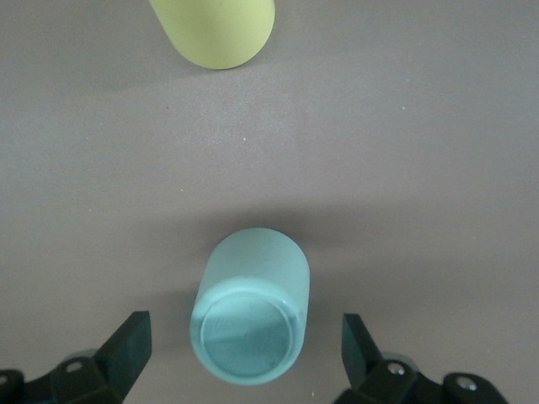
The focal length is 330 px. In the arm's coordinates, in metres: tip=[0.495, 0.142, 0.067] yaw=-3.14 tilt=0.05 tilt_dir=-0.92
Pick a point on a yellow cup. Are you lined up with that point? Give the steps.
Yellow cup: pixel (217, 34)
Where the gripper would land: (250, 321)
Offset right in the picture ≈ -0.018 m
Offset up in the picture ≈ 0.151 m
Picture right, in the arm's axes = (cos(yaw), sin(yaw)) = (cos(-3.14), sin(-3.14)) = (-1.000, -0.002)
Picture up, in the arm's axes = (-sin(yaw), cos(yaw)) = (0.002, -1.000)
Move = offset right · picture right + offset up · picture up = -0.018 · (-1.000, -0.002) + 0.151 · (0.002, -1.000) = (0.018, -0.151) m
Target = tip + move = (0.495, 0.142) + (0.018, -0.151) = (0.513, -0.009) m
Distance to move = √(0.018² + (-0.151)²) = 0.152 m
Lined up (within 0.02 m)? 0.152 ≥ 0.02, so no
